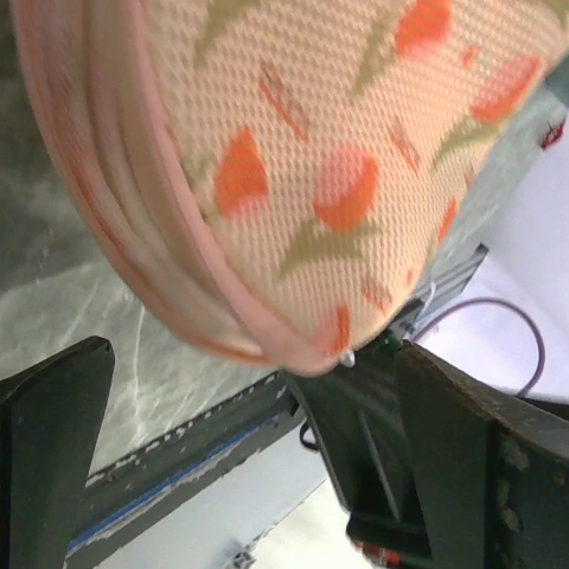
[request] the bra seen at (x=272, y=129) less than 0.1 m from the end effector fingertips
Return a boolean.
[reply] true
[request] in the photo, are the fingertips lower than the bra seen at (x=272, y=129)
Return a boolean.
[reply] true
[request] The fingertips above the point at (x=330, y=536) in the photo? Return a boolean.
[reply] true
